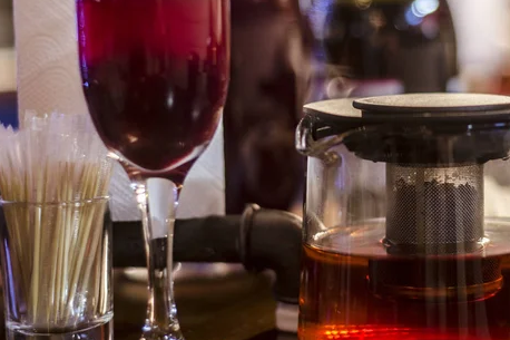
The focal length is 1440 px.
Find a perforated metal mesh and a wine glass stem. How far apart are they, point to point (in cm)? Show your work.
Perforated metal mesh: pixel (434, 205), depth ≈ 58.1 cm
Wine glass stem: pixel (159, 263), depth ≈ 63.1 cm
Offset across the image ≈ 12.0 cm
Depth offset = 63.1 − 58.1 = 5.0 cm
Distance = √(offset across the image² + depth offset²) = √(12.0² + 5.0²) = 13.0 cm
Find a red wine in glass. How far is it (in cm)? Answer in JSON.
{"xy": [155, 67], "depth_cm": 61.0}
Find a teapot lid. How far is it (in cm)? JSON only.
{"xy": [433, 108], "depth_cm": 57.0}
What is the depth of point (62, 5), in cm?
74.5
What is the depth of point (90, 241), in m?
0.616
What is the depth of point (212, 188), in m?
0.764
